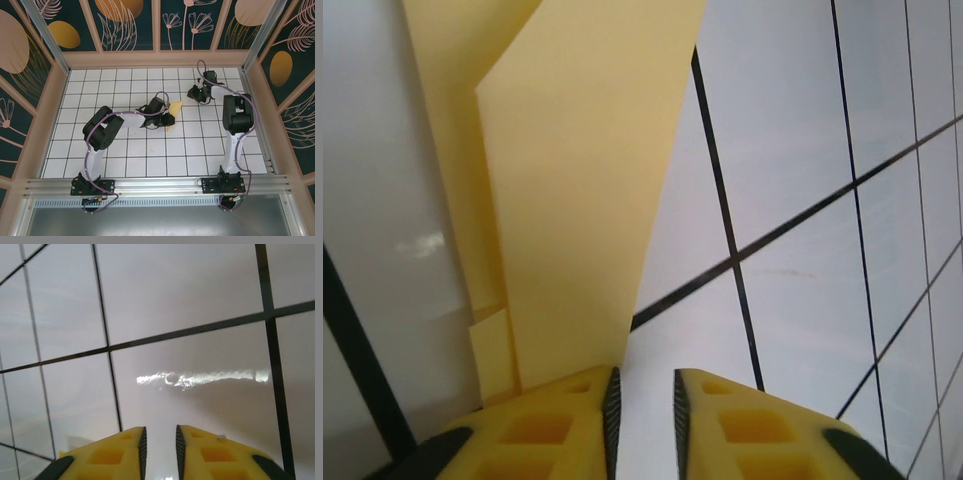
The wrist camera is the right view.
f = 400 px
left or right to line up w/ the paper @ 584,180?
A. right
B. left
B
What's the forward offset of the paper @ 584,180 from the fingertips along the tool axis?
10 millimeters
